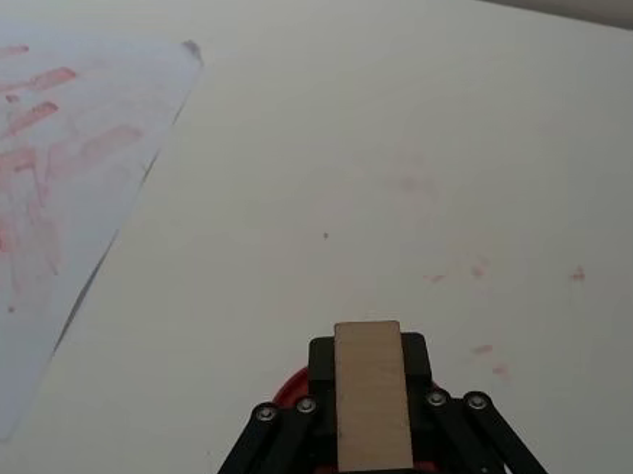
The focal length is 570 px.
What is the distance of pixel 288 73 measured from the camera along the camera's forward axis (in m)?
0.307

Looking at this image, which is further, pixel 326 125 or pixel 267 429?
pixel 326 125

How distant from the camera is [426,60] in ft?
1.066

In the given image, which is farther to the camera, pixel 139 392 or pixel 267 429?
pixel 139 392

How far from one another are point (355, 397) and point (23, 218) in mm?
162

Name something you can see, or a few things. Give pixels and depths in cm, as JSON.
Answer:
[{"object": "wooden stamp", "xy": [368, 416], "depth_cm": 13.9}]

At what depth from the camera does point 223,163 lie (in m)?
0.261

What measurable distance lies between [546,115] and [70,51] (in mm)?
258

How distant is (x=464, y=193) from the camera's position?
0.846ft

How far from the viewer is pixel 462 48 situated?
336 mm

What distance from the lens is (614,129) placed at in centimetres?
29.6

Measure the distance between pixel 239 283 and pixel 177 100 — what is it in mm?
116

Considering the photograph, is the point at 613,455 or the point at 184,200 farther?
the point at 184,200

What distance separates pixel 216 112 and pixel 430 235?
12.3cm

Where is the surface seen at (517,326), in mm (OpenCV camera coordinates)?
(76, 34, 213)

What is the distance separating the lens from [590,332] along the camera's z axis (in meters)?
0.214

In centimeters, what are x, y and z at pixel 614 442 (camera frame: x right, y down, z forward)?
(9.9, 6.9, 18.6)

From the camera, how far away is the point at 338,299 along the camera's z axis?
0.217 m
